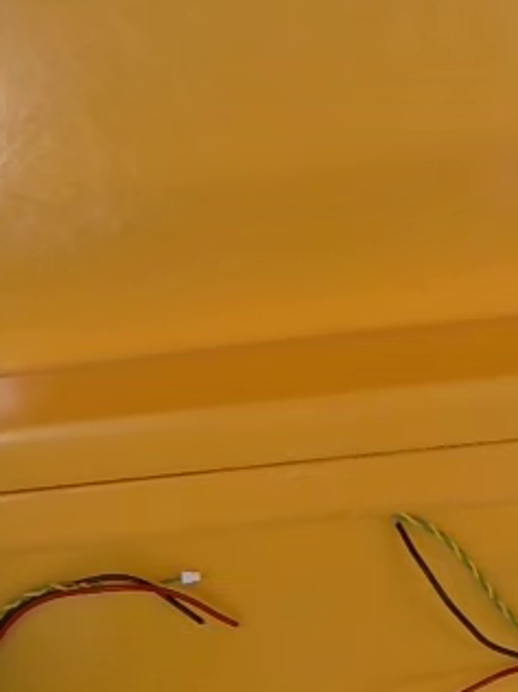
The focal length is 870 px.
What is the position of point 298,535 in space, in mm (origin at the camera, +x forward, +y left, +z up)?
(268, -12, -60)

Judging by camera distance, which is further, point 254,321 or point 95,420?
point 254,321

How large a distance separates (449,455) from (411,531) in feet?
0.248

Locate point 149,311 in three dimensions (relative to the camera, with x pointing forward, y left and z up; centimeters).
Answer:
(26.1, 3.2, 1.0)

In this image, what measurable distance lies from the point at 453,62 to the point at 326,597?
163mm

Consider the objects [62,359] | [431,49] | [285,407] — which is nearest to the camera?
[285,407]

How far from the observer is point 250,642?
274 millimetres

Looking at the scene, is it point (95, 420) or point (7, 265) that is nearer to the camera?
point (95, 420)

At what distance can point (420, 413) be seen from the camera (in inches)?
7.75

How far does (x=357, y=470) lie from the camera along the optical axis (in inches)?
7.84

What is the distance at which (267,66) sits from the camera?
249 millimetres

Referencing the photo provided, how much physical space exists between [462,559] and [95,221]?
152 millimetres

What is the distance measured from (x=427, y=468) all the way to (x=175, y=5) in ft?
0.473

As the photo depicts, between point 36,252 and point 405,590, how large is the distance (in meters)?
0.154

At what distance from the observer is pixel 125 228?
258mm

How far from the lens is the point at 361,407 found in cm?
19.8

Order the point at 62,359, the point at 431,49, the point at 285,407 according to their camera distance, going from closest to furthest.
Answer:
the point at 285,407 < the point at 431,49 < the point at 62,359

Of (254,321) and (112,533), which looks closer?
(112,533)

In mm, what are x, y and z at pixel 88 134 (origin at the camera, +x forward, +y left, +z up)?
(255, 48, 59)

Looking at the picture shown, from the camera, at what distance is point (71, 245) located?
0.260 meters

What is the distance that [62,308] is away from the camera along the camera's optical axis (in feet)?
0.864

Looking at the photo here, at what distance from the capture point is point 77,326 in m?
0.264

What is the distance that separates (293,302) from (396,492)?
0.256 feet
